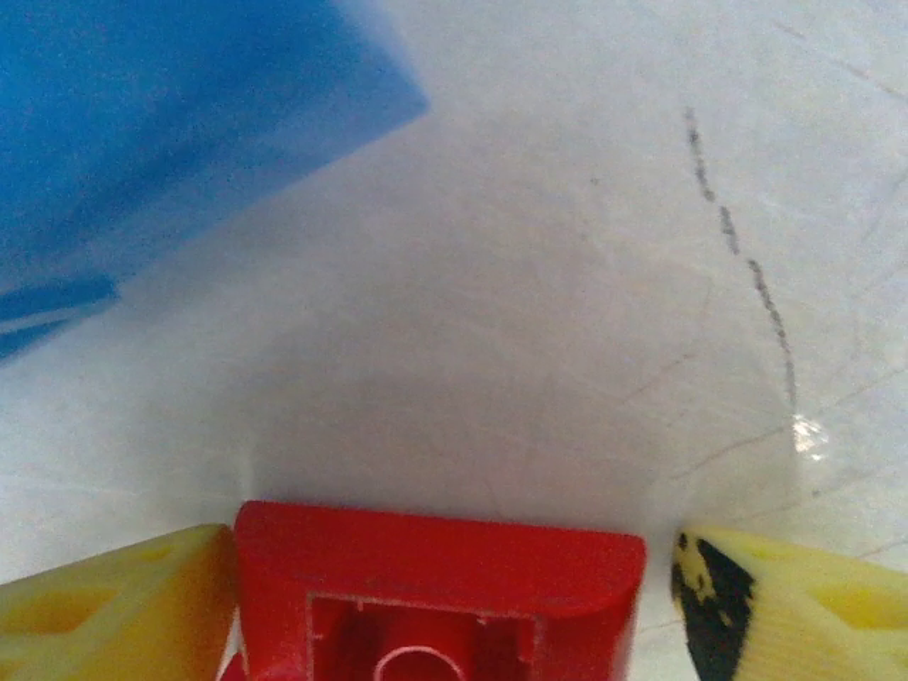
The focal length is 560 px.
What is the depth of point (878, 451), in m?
0.083
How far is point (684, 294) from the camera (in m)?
0.080
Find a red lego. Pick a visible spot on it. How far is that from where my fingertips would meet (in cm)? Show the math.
Where the fingertips would meet: at (456, 552), depth ≈ 9.3 cm
Red lego: at (355, 595), depth ≈ 7.3 cm
Forward = object depth − fingertip depth = 7.3 − 9.3 = -2.0 cm
Right of the fingertips ≈ -1.4 cm
Down from the fingertips ≈ -0.2 cm
Distance = √(forward² + right² + down²) = √((-2.0)² + (-1.4)² + (-0.2)²) = 2.4 cm
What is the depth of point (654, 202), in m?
0.077
